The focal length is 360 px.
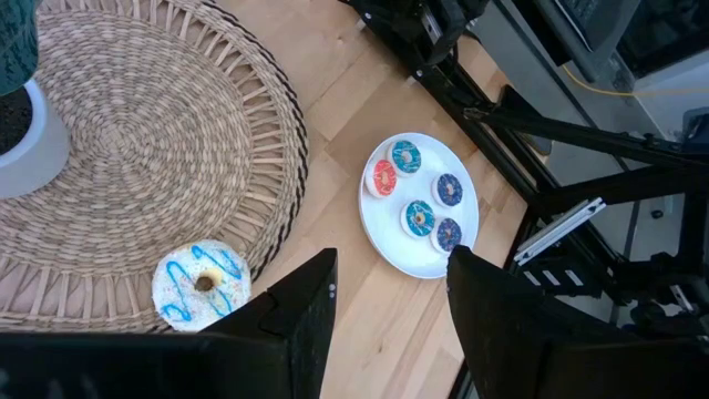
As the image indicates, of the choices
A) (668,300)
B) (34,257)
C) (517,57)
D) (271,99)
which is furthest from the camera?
(517,57)

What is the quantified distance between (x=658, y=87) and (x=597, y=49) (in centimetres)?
270.9

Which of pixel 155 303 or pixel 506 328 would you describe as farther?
pixel 155 303

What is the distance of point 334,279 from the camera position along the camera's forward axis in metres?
0.096

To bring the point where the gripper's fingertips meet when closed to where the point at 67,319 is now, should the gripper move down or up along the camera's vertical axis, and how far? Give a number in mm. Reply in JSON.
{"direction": "down", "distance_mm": 77}

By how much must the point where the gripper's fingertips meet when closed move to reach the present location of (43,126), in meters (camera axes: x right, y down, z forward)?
(-0.233, -0.073, 0.142)

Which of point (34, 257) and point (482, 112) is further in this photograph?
point (482, 112)

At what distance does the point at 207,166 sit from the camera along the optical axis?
14.50 inches

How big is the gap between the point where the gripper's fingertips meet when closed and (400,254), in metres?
0.354

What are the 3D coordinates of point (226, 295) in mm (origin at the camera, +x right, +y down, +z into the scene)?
(-119, 84, 325)

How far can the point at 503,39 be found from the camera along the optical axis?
2.170 m

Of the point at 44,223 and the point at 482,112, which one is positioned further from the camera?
the point at 482,112

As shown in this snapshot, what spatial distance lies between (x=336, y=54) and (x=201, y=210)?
27.4 cm

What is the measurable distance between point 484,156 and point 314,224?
325 millimetres

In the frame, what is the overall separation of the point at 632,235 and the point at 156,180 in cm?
303.3

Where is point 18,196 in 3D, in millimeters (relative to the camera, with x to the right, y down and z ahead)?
(-280, -6, 292)

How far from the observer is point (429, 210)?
480 millimetres

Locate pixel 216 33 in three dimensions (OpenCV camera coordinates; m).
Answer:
(-0.159, -0.191, 0.401)

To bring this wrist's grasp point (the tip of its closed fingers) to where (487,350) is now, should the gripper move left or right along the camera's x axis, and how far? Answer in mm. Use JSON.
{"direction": "right", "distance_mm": 19}

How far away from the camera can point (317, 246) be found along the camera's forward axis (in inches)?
16.30

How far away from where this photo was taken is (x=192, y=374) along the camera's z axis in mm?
35

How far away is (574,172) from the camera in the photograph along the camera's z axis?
2.065 ft

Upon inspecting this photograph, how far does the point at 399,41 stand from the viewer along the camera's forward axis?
0.514 meters

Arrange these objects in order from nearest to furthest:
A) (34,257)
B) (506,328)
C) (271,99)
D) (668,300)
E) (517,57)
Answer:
1. (506,328)
2. (34,257)
3. (271,99)
4. (668,300)
5. (517,57)

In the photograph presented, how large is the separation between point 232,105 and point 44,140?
173 millimetres

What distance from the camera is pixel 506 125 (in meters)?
0.519

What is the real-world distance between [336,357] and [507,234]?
34.2 centimetres
